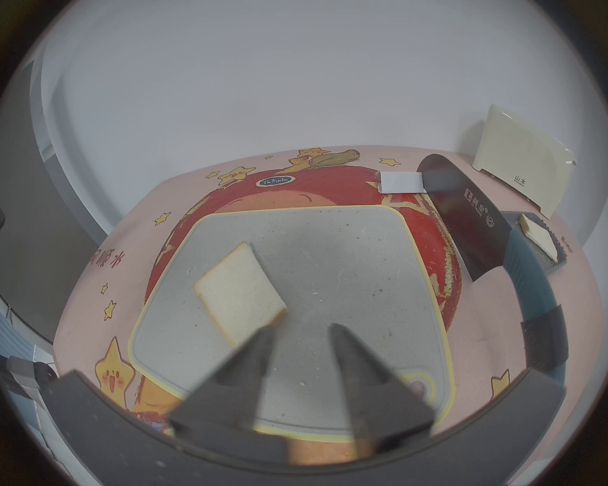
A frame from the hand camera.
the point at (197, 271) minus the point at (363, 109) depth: -14.5 centimeters
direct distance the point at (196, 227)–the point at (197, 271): 8.0 centimeters
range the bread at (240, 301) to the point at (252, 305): 1.1 centimeters
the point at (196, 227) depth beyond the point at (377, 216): 3.3 centimeters
